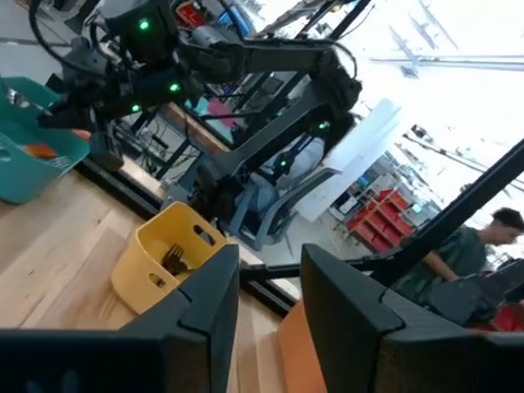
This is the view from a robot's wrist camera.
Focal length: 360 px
Relative to my fingers, the yellow bin seen at <144, 283> is on my left.
The distance between the lens and the yellow bin seen at <144, 283> is 41.9 centimetres.
For the jaws to point directly at the yellow bin seen at <144, 283>, the camera frame direction is down.
